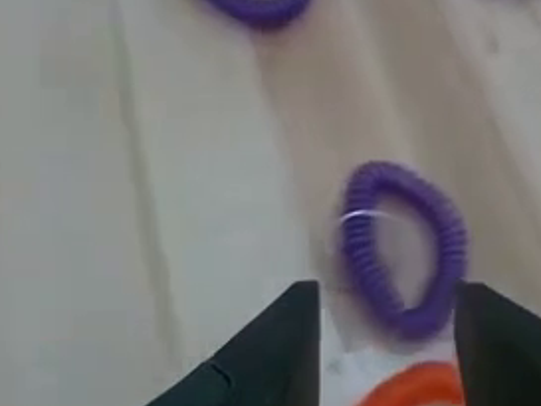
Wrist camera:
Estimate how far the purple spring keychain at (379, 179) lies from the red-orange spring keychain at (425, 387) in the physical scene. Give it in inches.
2.5
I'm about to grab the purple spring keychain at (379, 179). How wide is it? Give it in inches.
1.5
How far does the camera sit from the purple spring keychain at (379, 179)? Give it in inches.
7.9
